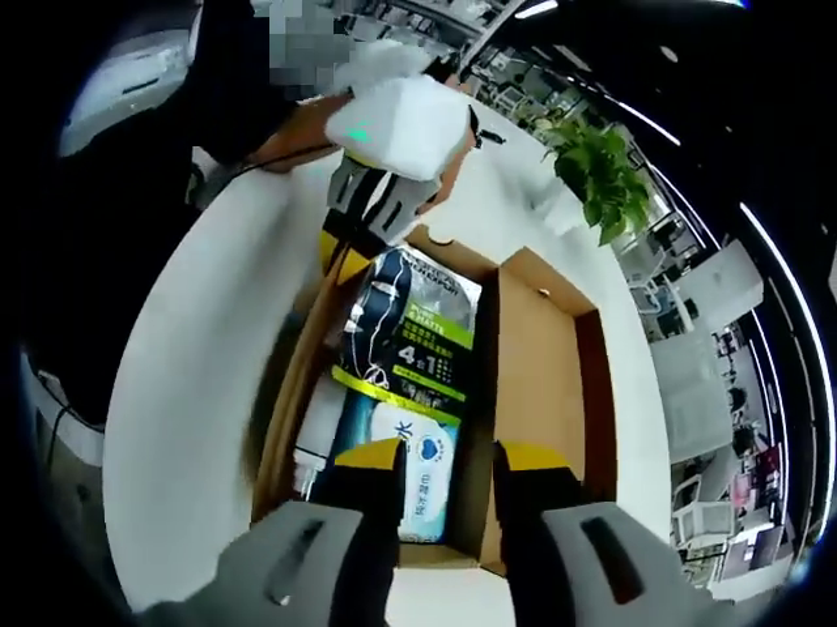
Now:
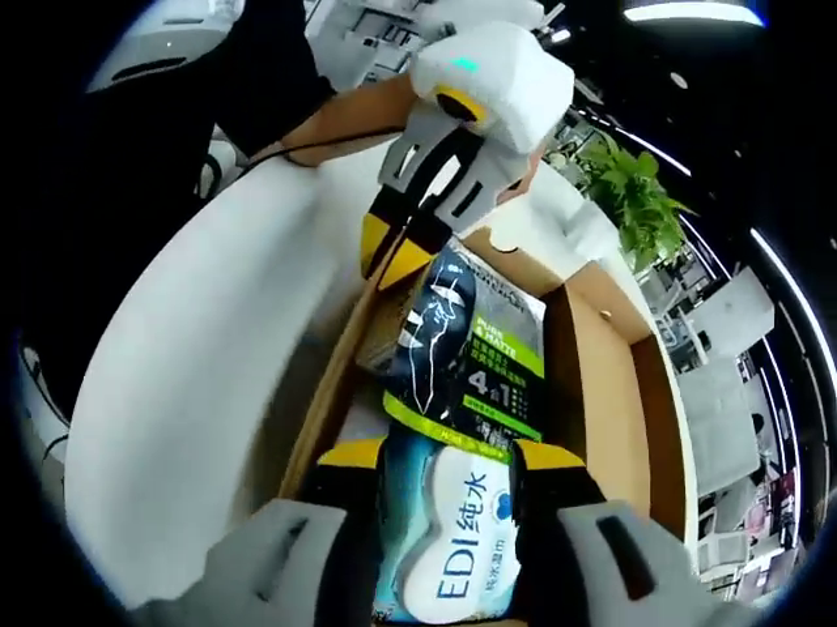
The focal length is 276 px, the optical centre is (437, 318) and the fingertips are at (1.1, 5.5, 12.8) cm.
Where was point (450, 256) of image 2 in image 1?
[391, 254]
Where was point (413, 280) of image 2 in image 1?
[362, 276]
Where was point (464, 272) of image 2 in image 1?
[402, 266]
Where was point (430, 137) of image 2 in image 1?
[361, 167]
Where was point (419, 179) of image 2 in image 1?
[356, 200]
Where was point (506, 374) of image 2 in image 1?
[434, 347]
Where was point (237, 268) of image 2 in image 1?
[230, 268]
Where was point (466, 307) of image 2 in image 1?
[400, 297]
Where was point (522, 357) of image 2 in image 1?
[450, 333]
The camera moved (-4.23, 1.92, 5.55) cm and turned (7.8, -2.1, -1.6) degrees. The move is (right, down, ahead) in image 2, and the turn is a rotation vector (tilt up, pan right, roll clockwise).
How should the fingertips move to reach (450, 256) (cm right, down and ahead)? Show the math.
In image 1: (391, 254)
Lens distortion: small
Without the rotation = (391, 254) rotated by (-7.8, 2.1, 1.6) degrees = (403, 292)
Shift in x = 403 - 450 = -47 px
Pixels from centre = 403 - 437 = -34 px
Depth = (focal length * move right - pixels from centre * move ahead) / shift = (276 * (-4.23) - (-34) * 5.55) / (-47) = (-1167.48 - (-188.7)) / (-47) = -978.78 / (-47) = 20.8 cm
Right of the camera = (x - centre x) * depth / focal length = (450 - 437) * 20.8 / 276 = 1.0 cm
Down from the camera = (y - centre y) * depth / focal length = (256 - 318) * 20.8 / 276 = -4.7 cm
From the fingertips = (right, down, depth) - fingertips = (1.0, -4.7, 20.8) - (1.1, 5.5, 12.8) = (-0.1, -10.2, 8.0) cm
Between the fingers? no
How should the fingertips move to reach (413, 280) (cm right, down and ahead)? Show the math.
In image 1: (362, 276)
Lens distortion: too large to triangulate
Estimated depth ≈ 18.6 cm
Right of the camera = (x - centre x) * depth / focal length = (413 - 437) * 18.6 / 276 = -1.6 cm
Down from the camera = (y - centre y) * depth / focal length = (280 - 318) * 18.6 / 276 = -2.6 cm
From the fingertips = (right, down, depth) - fingertips = (-1.6, -2.6, 18.6) - (1.1, 5.5, 12.8) = (-2.7, -8.1, 5.8) cm
Between the fingers? no
